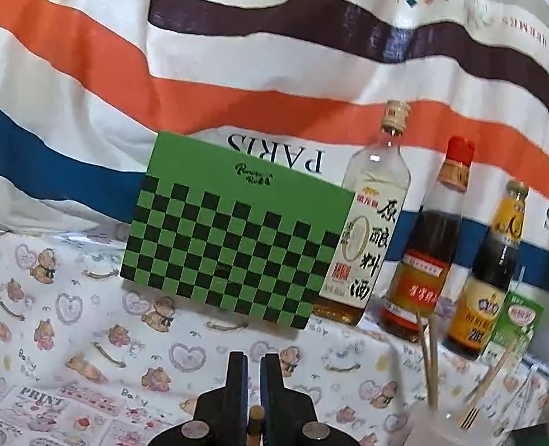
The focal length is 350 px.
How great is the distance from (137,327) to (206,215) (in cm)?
13.2

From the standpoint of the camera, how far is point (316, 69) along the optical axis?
35.5cm

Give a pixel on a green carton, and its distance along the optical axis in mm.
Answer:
[516,325], 389 mm

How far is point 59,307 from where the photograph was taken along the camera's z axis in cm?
28.3

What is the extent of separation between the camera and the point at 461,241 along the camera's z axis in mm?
402

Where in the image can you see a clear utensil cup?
[453, 426]

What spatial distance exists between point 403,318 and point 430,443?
147 mm

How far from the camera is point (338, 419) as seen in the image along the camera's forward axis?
13.20 inches

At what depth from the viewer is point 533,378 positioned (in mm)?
378

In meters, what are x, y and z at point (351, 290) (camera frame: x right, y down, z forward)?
(0.082, 0.070, 0.353)

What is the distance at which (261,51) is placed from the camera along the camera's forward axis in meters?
0.323

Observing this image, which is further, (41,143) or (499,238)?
(499,238)

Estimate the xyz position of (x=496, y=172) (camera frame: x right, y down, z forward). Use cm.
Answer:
(29.1, -7.7, 38.2)

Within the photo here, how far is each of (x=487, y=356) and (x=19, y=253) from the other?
60.4cm

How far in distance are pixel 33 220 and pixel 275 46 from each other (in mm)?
304

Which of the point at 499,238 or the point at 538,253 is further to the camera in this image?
the point at 538,253

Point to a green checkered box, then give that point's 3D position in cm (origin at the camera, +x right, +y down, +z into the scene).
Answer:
(235, 235), at (-3.2, 1.0, 27.9)

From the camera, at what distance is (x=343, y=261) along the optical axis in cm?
35.0

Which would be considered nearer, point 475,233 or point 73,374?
point 73,374

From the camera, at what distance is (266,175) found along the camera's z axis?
0.276m
